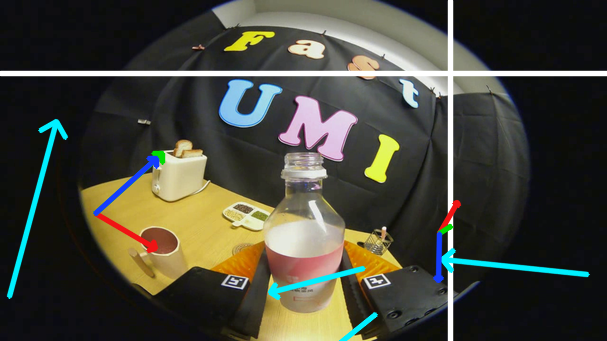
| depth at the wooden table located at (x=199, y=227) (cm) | 34.3 |
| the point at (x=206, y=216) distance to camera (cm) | 40.8 |
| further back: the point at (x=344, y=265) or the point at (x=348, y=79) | point at (x=348, y=79) |
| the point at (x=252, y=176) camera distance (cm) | 76.0 |
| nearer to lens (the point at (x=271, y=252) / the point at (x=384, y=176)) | point at (x=271, y=252) |
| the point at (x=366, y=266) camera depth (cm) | 8.7 |
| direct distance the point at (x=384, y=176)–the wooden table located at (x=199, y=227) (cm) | 86.5 |
